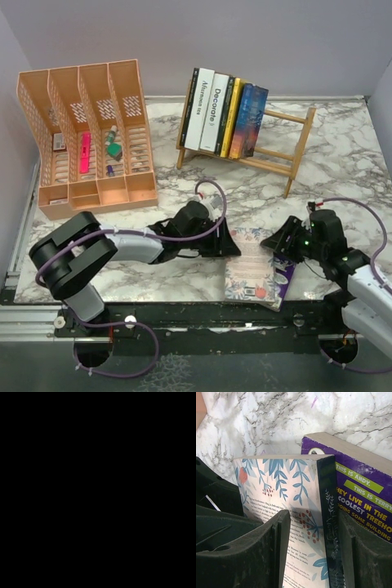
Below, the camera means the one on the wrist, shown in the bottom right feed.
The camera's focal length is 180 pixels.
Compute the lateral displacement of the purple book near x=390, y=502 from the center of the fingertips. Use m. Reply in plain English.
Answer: Maybe 0.052 meters right.
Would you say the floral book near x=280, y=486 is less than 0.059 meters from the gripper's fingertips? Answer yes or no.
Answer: Yes.
